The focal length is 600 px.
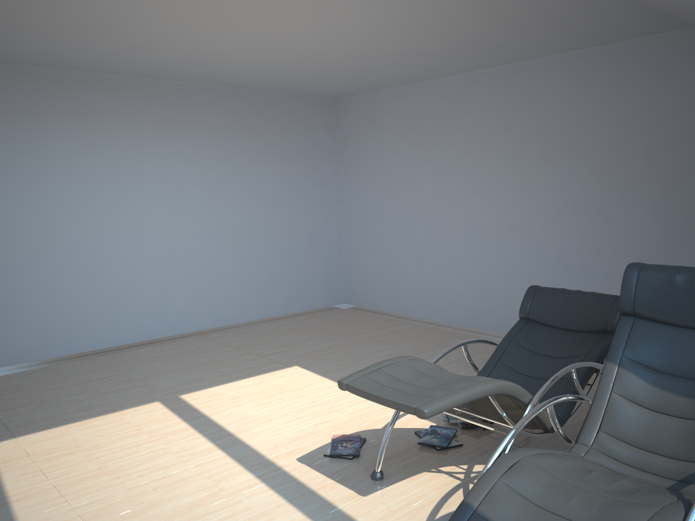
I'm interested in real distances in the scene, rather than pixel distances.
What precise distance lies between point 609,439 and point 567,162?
3.65m

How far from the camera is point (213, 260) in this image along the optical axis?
7.26 m

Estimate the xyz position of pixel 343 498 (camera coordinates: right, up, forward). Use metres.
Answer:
(-0.02, -1.30, 3.28)

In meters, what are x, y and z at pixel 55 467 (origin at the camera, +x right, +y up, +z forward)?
(-1.81, -1.29, 3.74)

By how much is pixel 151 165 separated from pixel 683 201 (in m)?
5.30

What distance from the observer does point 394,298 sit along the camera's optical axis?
7.90 m

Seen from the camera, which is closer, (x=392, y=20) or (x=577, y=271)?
(x=392, y=20)

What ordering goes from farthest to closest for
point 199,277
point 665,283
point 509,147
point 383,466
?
point 199,277 → point 509,147 → point 383,466 → point 665,283

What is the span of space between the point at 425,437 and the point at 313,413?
0.96 meters

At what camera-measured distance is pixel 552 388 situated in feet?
11.9

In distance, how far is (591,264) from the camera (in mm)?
5817

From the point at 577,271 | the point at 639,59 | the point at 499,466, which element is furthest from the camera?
the point at 577,271

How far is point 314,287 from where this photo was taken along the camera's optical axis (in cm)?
831

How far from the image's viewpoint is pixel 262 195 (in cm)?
765

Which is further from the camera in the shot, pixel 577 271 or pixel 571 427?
pixel 577 271

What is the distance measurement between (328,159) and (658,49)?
4.31 metres

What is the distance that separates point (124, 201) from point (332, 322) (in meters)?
2.88

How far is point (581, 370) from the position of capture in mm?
3620

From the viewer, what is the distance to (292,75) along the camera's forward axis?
21.7ft

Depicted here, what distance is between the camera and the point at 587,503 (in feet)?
7.22

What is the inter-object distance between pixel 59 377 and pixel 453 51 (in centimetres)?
477

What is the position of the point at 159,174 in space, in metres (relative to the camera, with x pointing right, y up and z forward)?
(-2.11, 0.97, 6.74)

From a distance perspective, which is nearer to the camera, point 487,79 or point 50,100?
point 50,100
